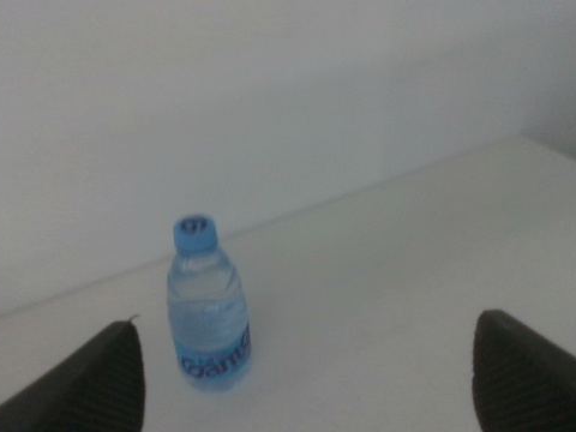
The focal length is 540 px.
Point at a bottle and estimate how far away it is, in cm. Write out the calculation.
Location: (207, 299)
Endpoints: (167, 310), (244, 294)
Span in pixels = √((244 - 167)² + (310 - 294)²) = 79 px
Actual span ≈ 6.1 cm
Depth = focal length × actual span / span in pixels = 540 × 6.1 / 79 = 41.7 cm
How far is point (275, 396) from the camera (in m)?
0.467
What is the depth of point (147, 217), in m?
0.582
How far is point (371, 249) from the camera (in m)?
0.620
